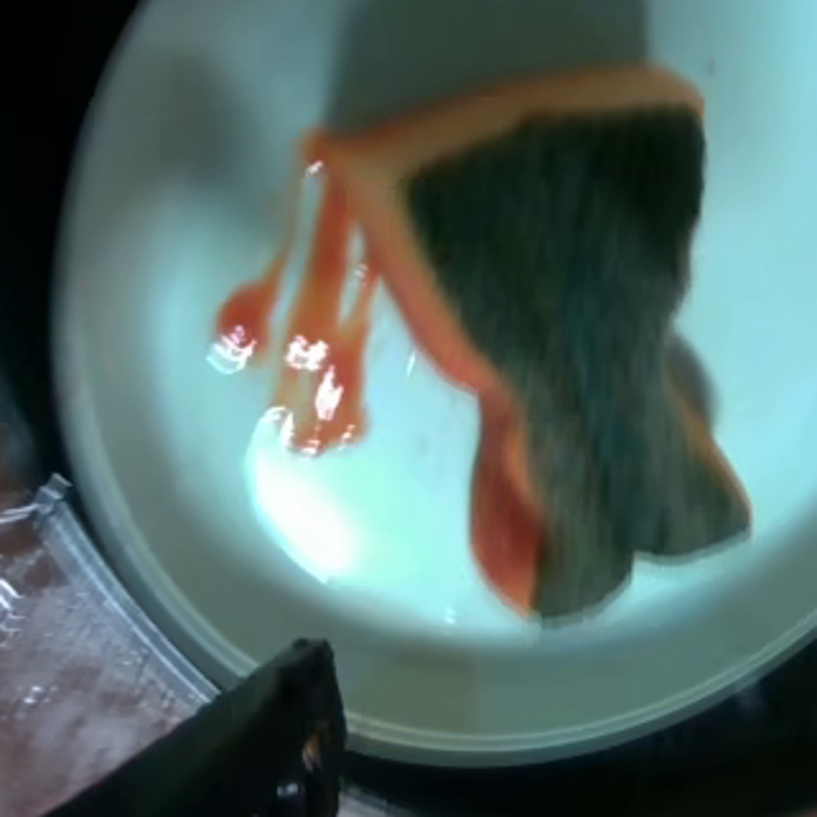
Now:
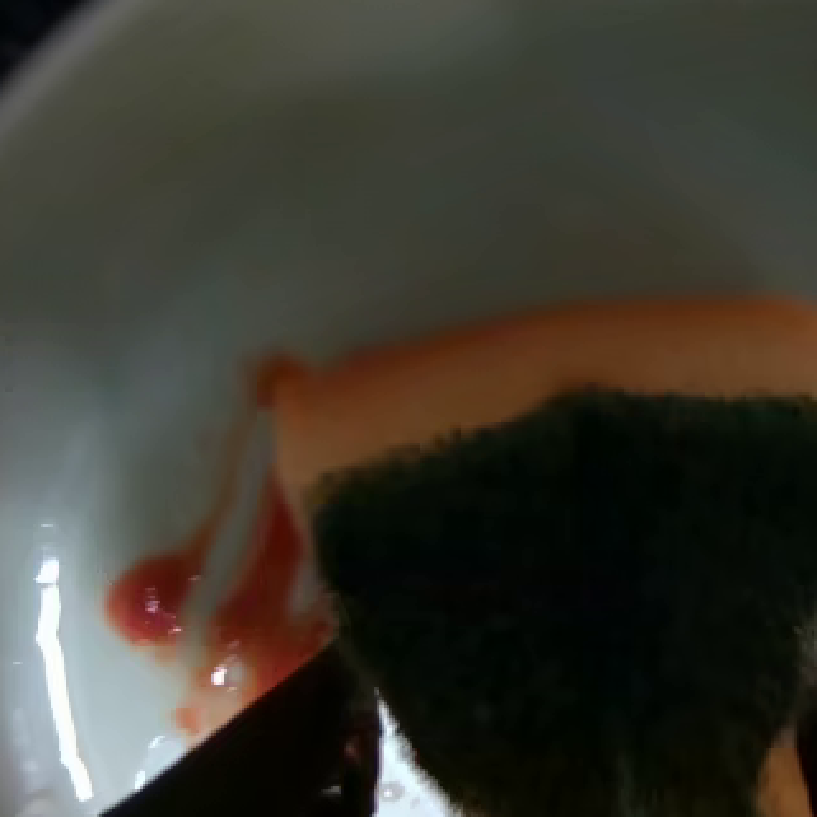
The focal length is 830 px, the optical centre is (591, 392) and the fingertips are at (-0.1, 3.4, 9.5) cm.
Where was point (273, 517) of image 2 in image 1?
[322, 247]
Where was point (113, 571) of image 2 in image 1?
[215, 304]
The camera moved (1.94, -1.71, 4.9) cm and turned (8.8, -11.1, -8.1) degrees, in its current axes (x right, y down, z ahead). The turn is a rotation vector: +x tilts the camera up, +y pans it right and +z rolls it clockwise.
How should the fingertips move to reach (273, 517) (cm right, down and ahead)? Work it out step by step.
In image 1: (322, 247)
Lens distortion: small
With the camera's turn undone = (322, 247) rotated by (-8.8, 11.1, 8.1) degrees = (507, 356)
Parallax in x = 507 - 273 = 234 px
Pixels from centre = 507 - 591 = -84 px
Depth = (focal length * move right - pixels from centre * move ahead) / parallax = (830 * 1.94 - (-84) * 4.9) / 234 = (1610.2 - (-411.6)) / 234 = 2021.8 / 234 = 8.6 cm
Right of the camera = (x - centre x) * depth / focal length = (273 - 591) * 8.6 / 830 = -3.3 cm
Down from the camera = (y - centre y) * depth / focal length = (517 - 392) * 8.6 / 830 = 1.3 cm
Offset = (right, down, depth) - fingertips = (-3.3, 1.3, 8.6) - (-0.1, 3.4, 9.5) = (-3.2, -2.1, -0.9) cm
Is that point where the fingertips would close? no
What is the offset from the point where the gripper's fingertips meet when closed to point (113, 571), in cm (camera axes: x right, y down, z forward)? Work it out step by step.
In image 1: (215, 304)
Lens distortion: small
With the camera's turn undone = (215, 304) rotated by (-8.8, 11.1, 8.1) degrees = (403, 396)
Parallax in x = 403 - 113 = 290 px
Pixels from centre = 403 - 591 = -188 px
Depth = (focal length * move right - pixels from centre * move ahead) / parallax = (830 * 1.94 - (-188) * 4.9) / 290 = (1610.2 - (-921.2)) / 290 = 2531.4 / 290 = 8.7 cm
Right of the camera = (x - centre x) * depth / focal length = (113 - 591) * 8.7 / 830 = -5.0 cm
Down from the camera = (y - centre y) * depth / focal length = (571 - 392) * 8.7 / 830 = 1.9 cm
Offset = (right, down, depth) - fingertips = (-5.0, 1.9, 8.7) - (-0.1, 3.4, 9.5) = (-4.9, -1.5, -0.8) cm
Is that point where the fingertips would close? maybe
